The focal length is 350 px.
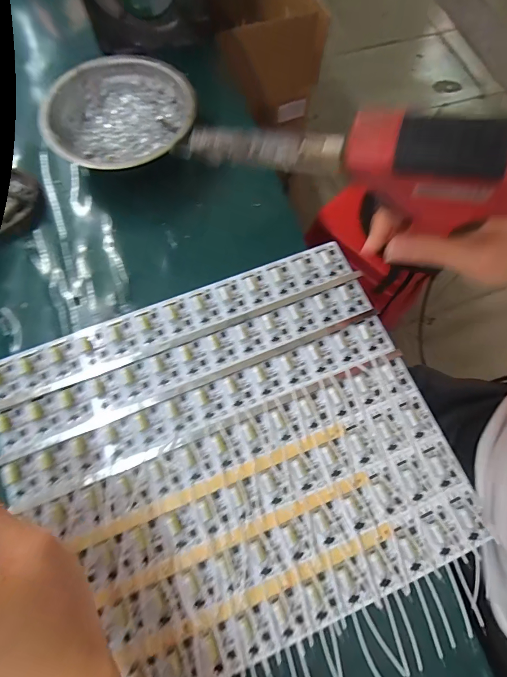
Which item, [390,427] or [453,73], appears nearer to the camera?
[390,427]

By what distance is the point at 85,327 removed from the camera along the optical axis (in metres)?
0.274

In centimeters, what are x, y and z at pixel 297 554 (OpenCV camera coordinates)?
(2.9, 14.0, 22.8)

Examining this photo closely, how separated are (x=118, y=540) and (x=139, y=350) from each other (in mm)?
128

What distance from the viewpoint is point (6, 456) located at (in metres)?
0.239

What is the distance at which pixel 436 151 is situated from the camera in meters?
0.149

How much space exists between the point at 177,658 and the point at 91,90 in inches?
17.85

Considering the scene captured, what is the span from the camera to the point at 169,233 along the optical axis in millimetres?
304

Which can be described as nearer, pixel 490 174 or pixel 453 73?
pixel 490 174

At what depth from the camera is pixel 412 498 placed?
23.8 centimetres

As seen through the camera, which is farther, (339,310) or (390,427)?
(339,310)

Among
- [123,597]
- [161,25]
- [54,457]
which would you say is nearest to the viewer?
[123,597]

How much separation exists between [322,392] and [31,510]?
0.213m

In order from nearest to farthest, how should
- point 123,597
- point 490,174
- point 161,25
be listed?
point 490,174, point 123,597, point 161,25

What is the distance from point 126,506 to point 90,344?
0.120 m

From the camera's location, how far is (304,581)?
21.9 cm

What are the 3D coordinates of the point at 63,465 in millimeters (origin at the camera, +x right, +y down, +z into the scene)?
(-131, 87, 241)

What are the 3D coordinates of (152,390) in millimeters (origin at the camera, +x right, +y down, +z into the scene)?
(-75, 39, 258)

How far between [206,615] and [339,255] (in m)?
0.275

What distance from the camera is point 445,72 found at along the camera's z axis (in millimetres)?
1469

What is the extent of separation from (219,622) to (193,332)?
19.0 centimetres

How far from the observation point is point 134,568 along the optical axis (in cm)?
22.3

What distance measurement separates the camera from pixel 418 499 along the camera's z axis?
0.784ft
